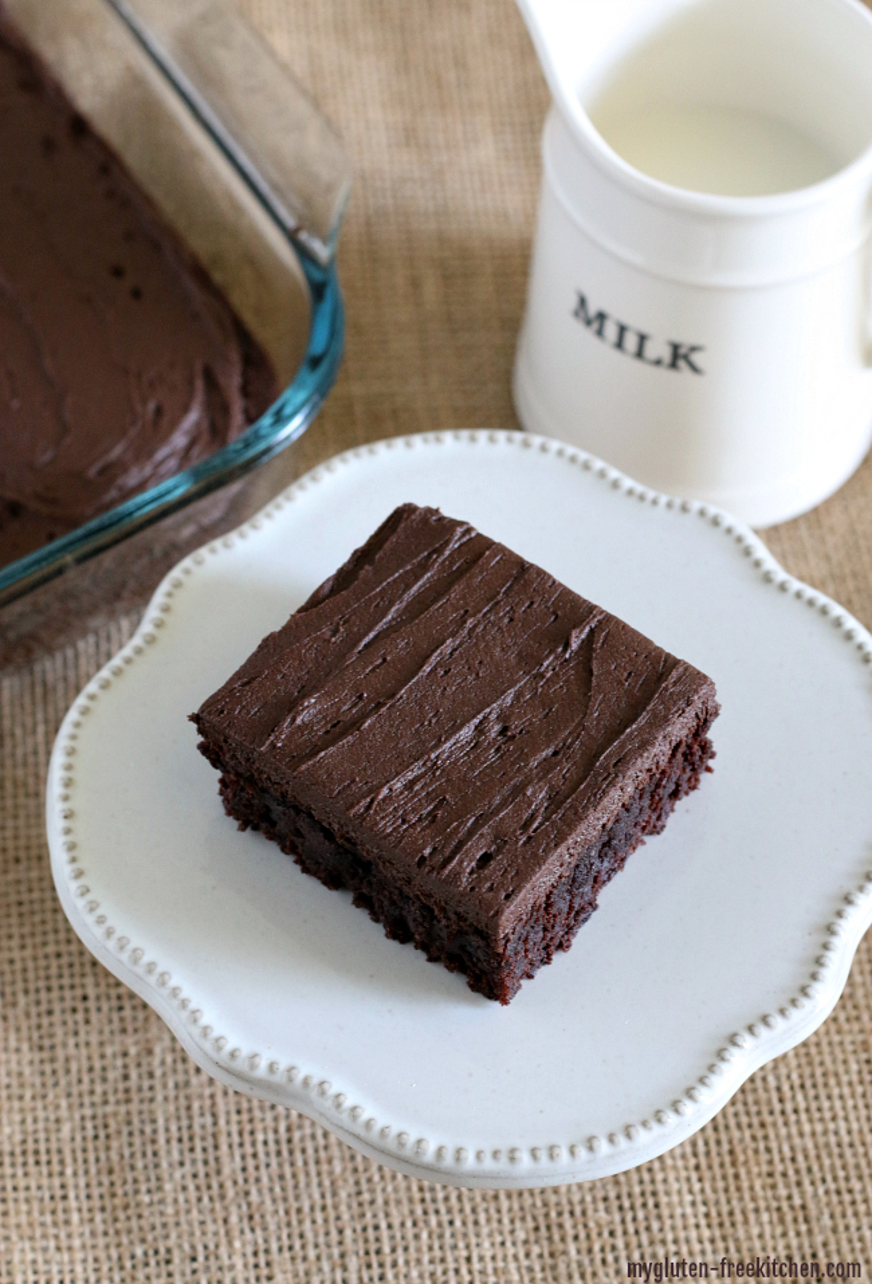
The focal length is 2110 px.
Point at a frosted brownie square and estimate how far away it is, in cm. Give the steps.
Position in the image: (458, 746)
Edges: (232, 678), (667, 811)
Size in the image = sqrt((667 - 232)^2 + (811 - 678)^2) = 455 px
Actual size: about 7.3 cm
Distance = focal length * actual size / size in the image = 2110 * 7.3 / 455 = 33.9 cm
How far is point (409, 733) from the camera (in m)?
0.34
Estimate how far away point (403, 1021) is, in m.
0.34
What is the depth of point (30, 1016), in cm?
38.9
